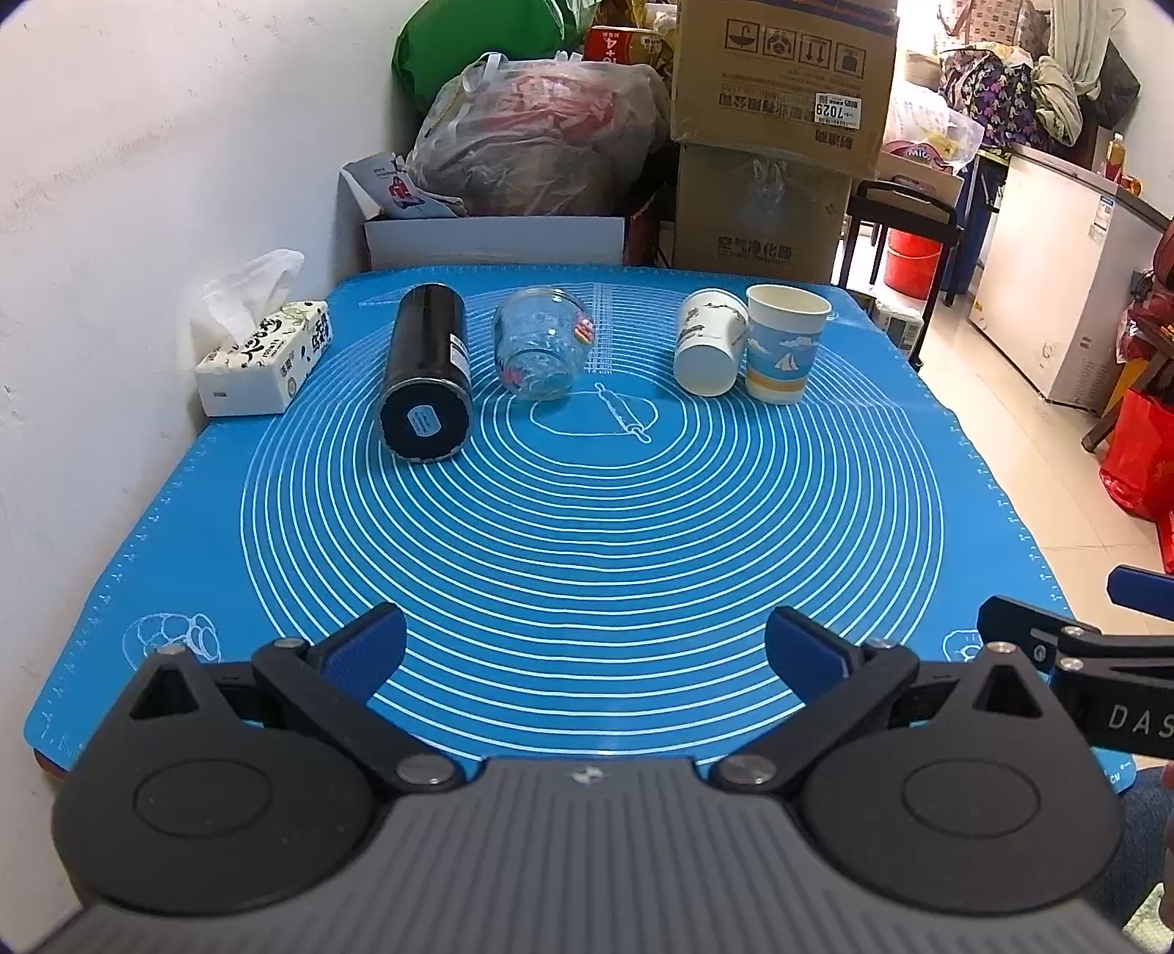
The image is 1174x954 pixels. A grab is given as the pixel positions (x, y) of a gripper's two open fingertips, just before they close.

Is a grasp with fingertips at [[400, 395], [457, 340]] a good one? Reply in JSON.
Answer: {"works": false, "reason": "too_narrow"}

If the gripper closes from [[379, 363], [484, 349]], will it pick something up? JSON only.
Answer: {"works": true}

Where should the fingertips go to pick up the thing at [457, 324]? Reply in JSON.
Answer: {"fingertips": [[376, 370], [486, 354]]}

